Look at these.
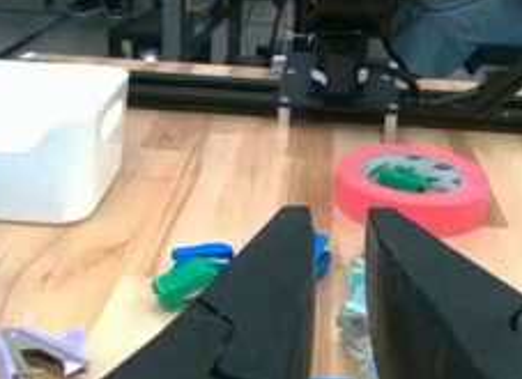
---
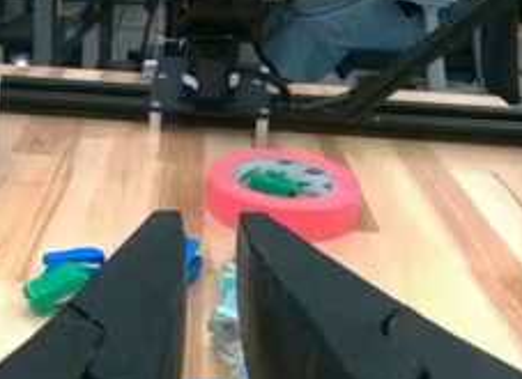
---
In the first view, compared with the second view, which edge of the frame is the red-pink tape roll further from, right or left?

Left.

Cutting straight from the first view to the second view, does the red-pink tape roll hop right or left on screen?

Left.

